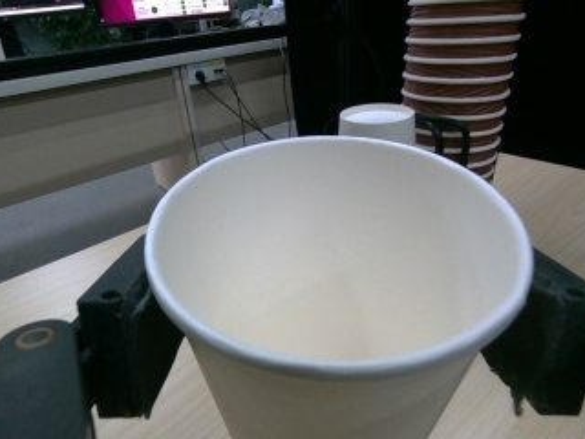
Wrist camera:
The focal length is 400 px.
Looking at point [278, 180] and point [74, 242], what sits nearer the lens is point [278, 180].
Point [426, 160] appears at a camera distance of 9.2 cm.
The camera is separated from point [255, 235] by 10.6 cm.
